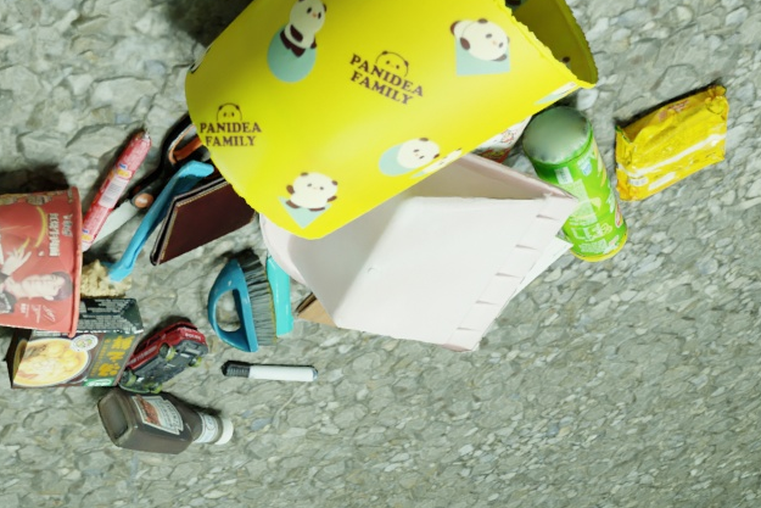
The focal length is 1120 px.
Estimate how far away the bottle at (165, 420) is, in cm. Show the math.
Opposite edges: (99, 416), (233, 429)
True size across the line of sight: about 16.1 cm
Size in the image = sqrt((233 - 99)^2 + (429 - 416)^2) = 135 px
Depth = focal length * true size / size in the image = 1120 * 16.1 / 135 = 133.6 cm
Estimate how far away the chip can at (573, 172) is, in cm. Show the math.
Opposite edges: (543, 110), (614, 254)
True size across the line of sight: about 17.3 cm
Size in the image = sqrt((614 - 543)^2 + (254 - 110)^2) = 161 px
Depth = focal length * true size / size in the image = 1120 * 17.3 / 161 = 120.3 cm
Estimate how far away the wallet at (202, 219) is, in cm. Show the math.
Opposite edges: (149, 259), (246, 203)
True size across the line of sight: about 10.7 cm
Size in the image = sqrt((246 - 149)^2 + (259 - 203)^2) = 112 px
Depth = focal length * true size / size in the image = 1120 * 10.7 / 112 = 107.0 cm
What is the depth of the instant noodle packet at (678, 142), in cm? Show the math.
Opposite edges: (615, 168), (728, 114)
True size across the line of sight: about 13.6 cm
Size in the image = sqrt((728 - 615)^2 + (168 - 114)^2) = 125 px
Depth = focal length * true size / size in the image = 1120 * 13.6 / 125 = 121.9 cm
